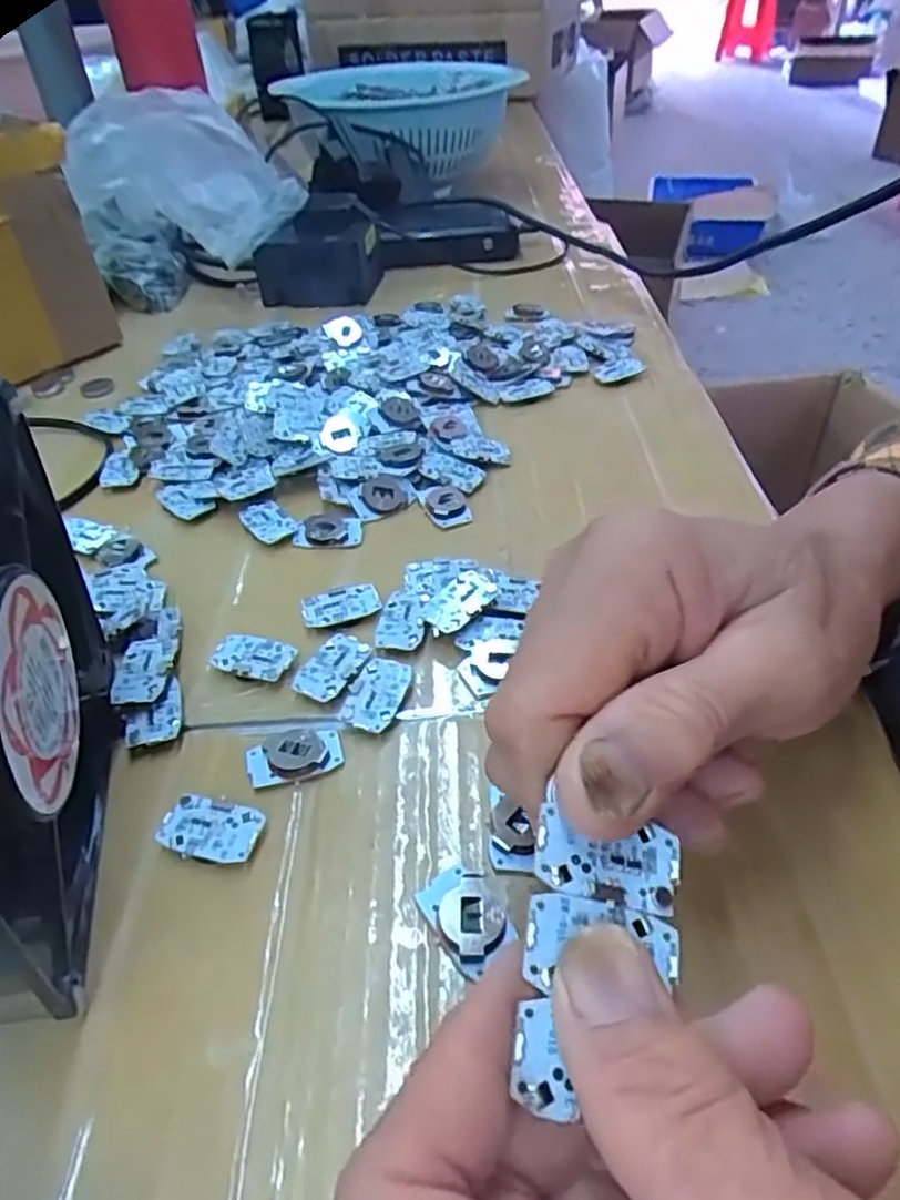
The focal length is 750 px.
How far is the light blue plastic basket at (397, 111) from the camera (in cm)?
69.7
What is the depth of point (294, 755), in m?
0.240
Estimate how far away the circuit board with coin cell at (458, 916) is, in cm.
20.2
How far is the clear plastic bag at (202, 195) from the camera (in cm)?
52.8
